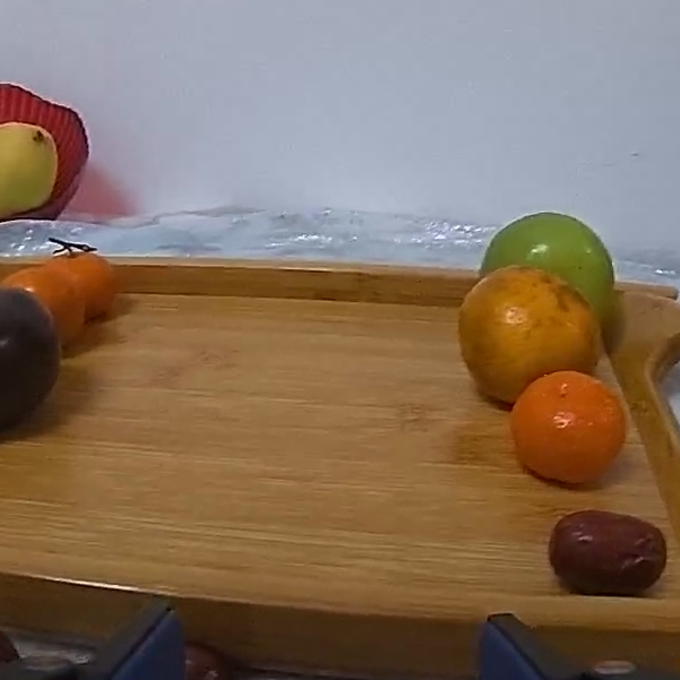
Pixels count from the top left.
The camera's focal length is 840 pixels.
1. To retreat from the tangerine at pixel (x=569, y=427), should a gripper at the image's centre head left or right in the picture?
Left.
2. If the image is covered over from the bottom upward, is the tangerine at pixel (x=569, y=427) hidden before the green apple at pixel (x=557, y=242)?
Yes.
